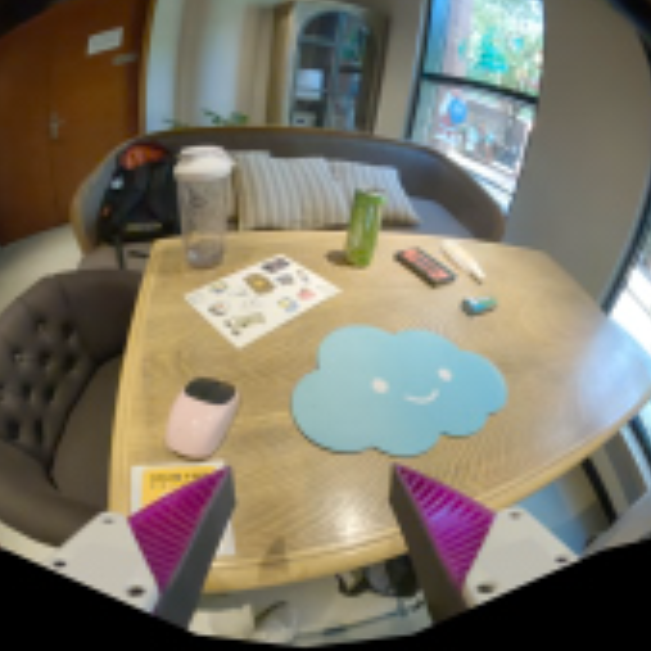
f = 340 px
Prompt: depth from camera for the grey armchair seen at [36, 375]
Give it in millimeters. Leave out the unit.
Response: 502

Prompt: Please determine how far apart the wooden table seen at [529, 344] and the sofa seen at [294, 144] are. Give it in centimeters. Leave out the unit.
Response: 142.0

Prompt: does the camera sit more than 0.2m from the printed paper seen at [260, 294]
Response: Yes

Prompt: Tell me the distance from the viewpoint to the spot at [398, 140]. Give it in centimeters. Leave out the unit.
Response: 161.0

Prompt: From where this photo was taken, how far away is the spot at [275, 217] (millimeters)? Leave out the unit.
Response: 1227

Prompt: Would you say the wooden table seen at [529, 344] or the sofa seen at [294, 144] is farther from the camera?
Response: sofa

